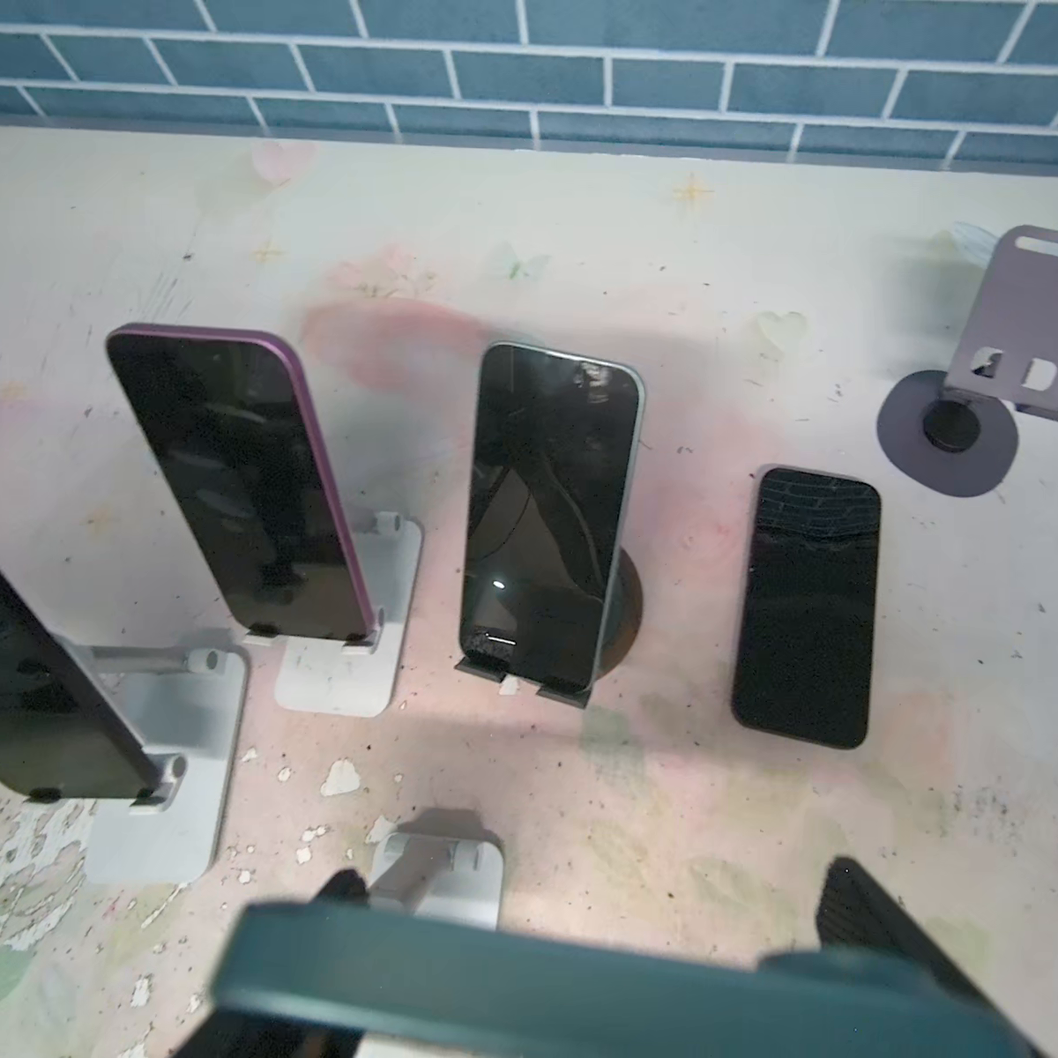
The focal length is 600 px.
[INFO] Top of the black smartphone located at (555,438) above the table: 138mm.
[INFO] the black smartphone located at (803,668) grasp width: 73mm.
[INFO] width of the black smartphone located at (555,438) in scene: 71mm.
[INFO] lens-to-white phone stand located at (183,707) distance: 338mm.
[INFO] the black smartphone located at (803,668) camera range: 331mm.
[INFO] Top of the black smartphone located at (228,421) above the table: 175mm.
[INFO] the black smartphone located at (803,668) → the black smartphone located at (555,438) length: 185mm.
